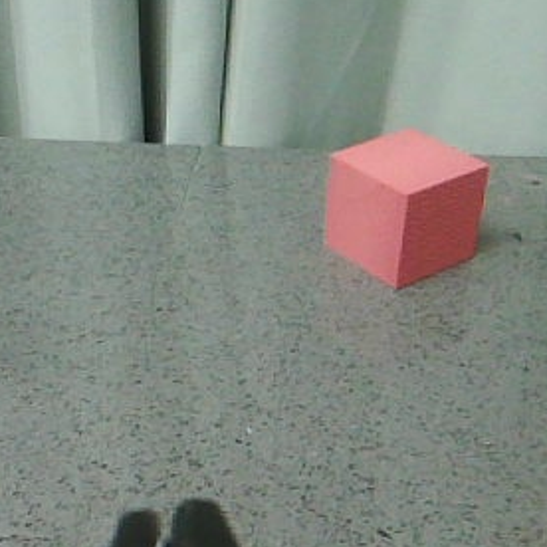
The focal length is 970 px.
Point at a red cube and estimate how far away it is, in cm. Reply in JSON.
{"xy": [403, 189], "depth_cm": 50.9}
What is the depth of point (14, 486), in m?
0.421
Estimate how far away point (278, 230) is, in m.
0.594
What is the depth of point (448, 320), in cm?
51.3
